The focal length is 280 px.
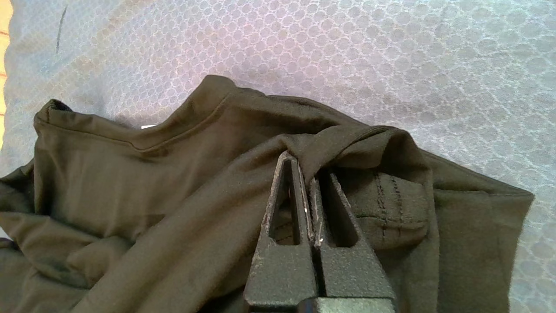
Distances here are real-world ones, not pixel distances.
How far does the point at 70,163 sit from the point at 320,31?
219 mm

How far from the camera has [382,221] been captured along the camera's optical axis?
115 millimetres

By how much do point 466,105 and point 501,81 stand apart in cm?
1.7

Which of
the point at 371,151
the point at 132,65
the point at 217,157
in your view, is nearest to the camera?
the point at 371,151

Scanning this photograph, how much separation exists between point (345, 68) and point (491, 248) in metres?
0.110

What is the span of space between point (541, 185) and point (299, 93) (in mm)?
122

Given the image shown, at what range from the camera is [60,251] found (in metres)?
0.212

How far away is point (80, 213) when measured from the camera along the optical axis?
217 mm

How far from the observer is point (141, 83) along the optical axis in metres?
0.230

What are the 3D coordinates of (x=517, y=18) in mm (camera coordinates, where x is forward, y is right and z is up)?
(125, 107, 63)

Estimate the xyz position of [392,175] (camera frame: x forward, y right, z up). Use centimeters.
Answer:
(12.6, 5.1, -0.8)

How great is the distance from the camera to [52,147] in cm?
22.5

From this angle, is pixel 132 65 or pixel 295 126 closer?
pixel 295 126

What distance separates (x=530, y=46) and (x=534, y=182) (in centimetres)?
6.0

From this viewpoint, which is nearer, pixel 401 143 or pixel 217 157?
pixel 401 143

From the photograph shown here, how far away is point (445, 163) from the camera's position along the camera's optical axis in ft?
0.410

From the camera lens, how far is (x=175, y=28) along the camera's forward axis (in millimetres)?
217

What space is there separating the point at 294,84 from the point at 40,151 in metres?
0.223

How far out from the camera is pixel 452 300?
115 millimetres

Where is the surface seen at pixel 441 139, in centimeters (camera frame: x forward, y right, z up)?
(13.5, 7.9, 0.9)

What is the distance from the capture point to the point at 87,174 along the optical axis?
21.6 cm

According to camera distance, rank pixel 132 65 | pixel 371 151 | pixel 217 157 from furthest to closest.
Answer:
1. pixel 132 65
2. pixel 217 157
3. pixel 371 151
